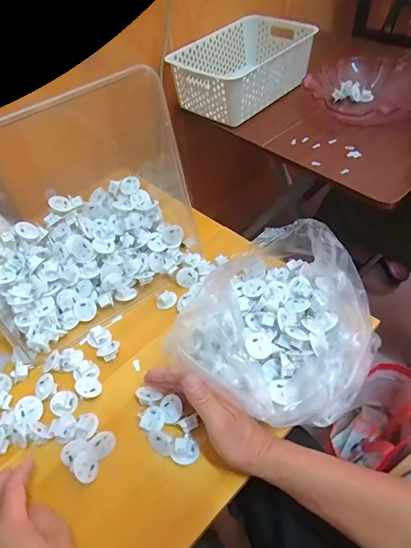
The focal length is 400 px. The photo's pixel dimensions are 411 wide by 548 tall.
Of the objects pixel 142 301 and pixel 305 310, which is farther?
pixel 142 301

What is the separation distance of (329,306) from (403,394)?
1.489 feet

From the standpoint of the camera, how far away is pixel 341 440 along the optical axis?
2.945 feet

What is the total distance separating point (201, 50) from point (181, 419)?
81.4 centimetres

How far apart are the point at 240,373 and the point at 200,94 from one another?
0.625 metres

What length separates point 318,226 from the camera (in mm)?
507

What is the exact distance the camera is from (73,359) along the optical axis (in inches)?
20.95

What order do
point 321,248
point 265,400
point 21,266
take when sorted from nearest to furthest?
1. point 265,400
2. point 321,248
3. point 21,266

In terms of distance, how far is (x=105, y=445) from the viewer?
45.8 cm

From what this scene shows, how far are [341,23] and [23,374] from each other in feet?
4.154

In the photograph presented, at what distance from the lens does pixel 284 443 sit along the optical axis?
1.370 feet

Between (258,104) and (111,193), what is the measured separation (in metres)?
0.422

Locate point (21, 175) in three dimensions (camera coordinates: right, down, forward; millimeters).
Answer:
(-357, -192, 776)

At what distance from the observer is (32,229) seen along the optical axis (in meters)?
0.583

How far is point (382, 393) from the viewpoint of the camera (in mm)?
882

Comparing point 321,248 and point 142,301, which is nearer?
point 321,248

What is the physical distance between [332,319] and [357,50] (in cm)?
102.8

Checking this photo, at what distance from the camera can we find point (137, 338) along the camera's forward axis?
1.849ft

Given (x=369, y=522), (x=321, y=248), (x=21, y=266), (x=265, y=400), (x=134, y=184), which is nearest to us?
(x=369, y=522)

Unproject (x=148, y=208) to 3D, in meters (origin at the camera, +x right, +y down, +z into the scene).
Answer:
(-0.089, -0.103, 0.625)

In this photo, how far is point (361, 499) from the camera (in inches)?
14.20

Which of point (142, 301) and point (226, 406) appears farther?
point (142, 301)

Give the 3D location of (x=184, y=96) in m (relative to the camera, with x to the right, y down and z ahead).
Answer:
(-0.047, -0.396, 0.889)
